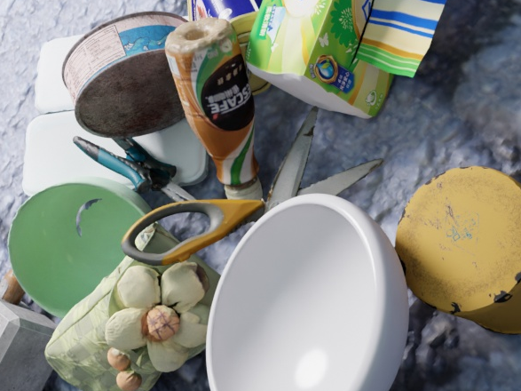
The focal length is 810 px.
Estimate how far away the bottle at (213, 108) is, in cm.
69.1
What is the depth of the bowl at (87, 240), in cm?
78.5
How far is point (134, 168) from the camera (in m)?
0.761
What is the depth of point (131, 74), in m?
0.714
